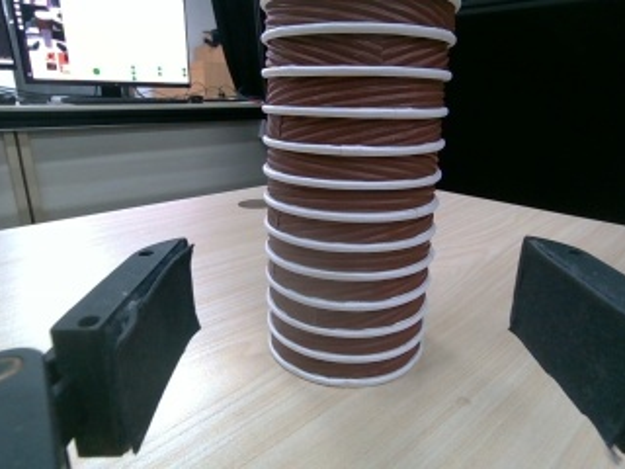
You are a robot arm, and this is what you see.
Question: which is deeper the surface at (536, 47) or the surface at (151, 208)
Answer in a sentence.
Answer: It would be the surface at (536, 47).

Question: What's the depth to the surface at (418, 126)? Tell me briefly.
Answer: Close to 17.8 centimetres.

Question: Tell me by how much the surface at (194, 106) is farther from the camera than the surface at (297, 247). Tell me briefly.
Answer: Something like 117.1 centimetres.

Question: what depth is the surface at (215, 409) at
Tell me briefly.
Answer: Somewhere near 19.0 centimetres.

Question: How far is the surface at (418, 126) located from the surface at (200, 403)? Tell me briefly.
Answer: Around 15.7 centimetres, point to point.

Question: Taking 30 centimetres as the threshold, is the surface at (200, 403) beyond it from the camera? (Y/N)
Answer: N

